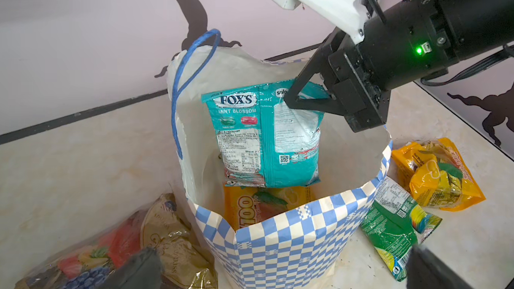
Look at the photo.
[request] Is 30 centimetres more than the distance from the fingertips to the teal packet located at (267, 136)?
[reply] Yep
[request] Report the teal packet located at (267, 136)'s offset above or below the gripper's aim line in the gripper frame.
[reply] 6.6 centimetres down
